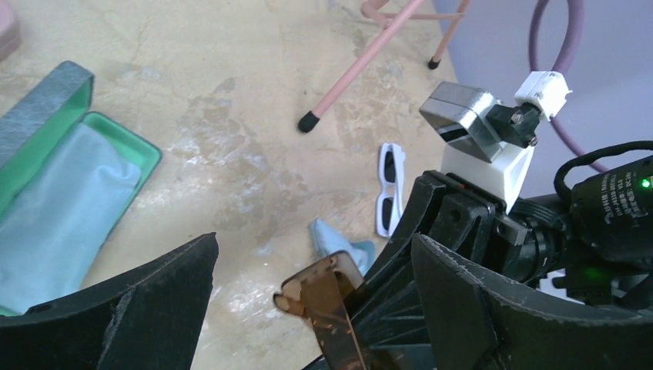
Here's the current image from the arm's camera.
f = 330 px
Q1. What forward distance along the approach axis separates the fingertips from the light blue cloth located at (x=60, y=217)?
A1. I'd say 6.9 centimetres.

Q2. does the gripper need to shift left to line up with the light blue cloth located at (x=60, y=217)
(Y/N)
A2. Y.

